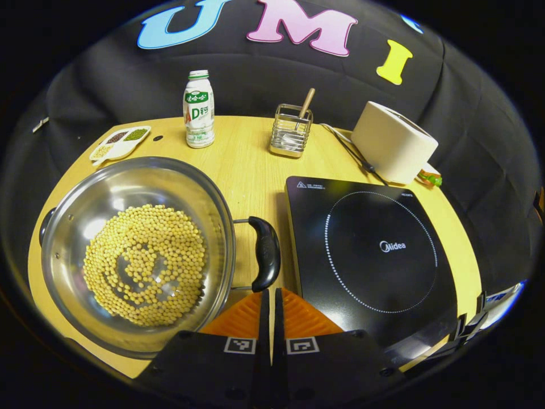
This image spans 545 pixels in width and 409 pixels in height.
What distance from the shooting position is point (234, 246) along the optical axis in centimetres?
15.1

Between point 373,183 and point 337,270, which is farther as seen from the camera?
point 373,183

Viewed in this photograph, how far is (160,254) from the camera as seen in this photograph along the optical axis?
0.616 feet

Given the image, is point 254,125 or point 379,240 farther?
point 254,125

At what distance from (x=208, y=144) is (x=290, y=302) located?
38.8 centimetres

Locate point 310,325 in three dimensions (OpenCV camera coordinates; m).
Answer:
(0.022, 0.076, 0.078)

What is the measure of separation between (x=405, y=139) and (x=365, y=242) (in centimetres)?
27.2

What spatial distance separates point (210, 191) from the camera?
19.0 centimetres

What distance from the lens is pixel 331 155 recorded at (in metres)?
0.415

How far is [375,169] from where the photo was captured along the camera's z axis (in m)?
0.373

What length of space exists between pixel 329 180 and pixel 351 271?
0.486ft

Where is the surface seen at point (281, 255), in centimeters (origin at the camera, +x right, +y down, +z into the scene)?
(1.2, 7.4, 22.3)

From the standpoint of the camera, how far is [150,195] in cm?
22.7

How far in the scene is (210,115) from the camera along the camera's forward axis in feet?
1.063

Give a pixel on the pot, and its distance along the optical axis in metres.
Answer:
[139,255], 0.177 metres

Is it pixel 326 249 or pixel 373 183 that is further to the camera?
pixel 373 183

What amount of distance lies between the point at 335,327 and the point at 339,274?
0.093 metres

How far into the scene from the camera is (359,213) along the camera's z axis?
0.219 m
